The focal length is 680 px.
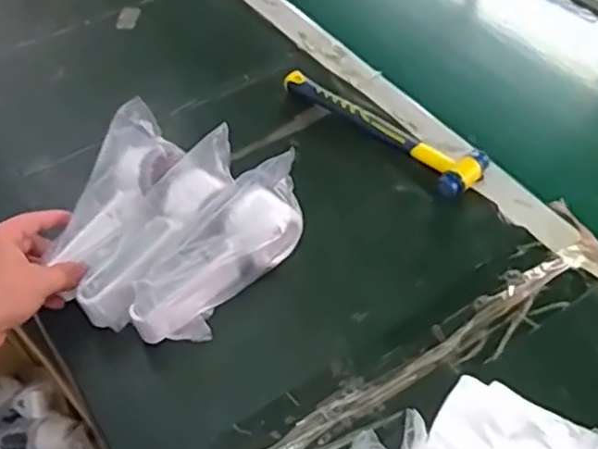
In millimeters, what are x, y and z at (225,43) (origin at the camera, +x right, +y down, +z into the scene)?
(-91, -223, 852)

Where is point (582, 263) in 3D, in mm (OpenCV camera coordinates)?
(243, 34, 581)

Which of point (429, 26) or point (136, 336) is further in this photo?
point (429, 26)

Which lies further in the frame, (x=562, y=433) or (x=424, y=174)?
(x=424, y=174)

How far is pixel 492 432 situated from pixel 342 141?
365mm

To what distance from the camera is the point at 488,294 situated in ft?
1.879

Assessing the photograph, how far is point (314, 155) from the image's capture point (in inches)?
27.74

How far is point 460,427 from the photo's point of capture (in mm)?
446

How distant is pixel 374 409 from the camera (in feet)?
1.652

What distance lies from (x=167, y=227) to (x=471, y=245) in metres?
0.271

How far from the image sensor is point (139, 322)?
1.783 feet

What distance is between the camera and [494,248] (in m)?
0.607

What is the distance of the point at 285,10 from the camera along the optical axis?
905 millimetres

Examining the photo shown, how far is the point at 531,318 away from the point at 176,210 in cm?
30.9

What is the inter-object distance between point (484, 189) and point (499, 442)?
0.931 ft

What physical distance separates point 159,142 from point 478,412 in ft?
1.197

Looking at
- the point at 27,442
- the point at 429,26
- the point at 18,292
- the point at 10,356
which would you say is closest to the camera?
the point at 18,292

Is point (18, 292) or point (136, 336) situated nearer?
point (18, 292)

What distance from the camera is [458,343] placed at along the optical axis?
1.753ft

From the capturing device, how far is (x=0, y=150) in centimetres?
74.7

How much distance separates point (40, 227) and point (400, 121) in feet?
1.234

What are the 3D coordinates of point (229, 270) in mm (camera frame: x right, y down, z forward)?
(-57, 38, 553)

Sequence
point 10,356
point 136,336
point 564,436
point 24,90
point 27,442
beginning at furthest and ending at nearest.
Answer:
point 10,356
point 27,442
point 24,90
point 136,336
point 564,436
